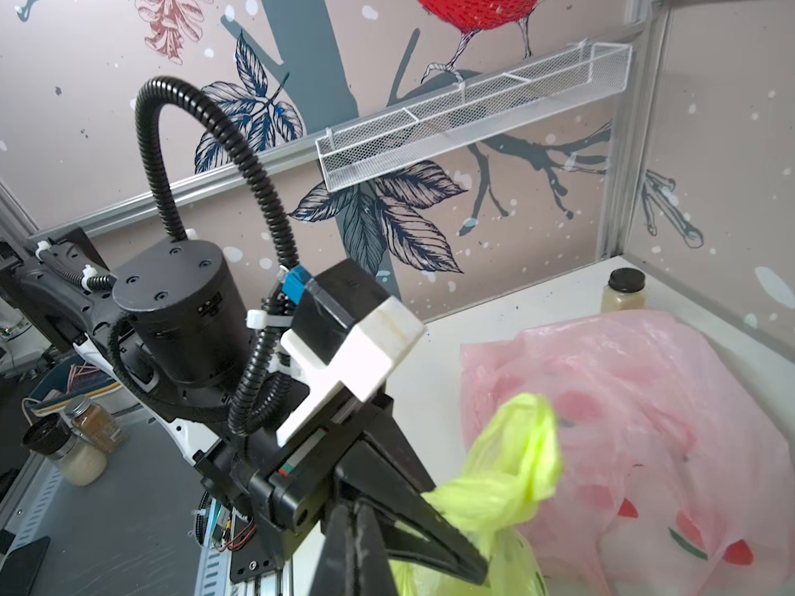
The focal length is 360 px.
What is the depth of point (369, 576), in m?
0.070
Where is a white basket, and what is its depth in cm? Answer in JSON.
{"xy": [492, 103], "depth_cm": 54.6}
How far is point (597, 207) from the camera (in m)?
0.734
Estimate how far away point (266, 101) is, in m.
0.555
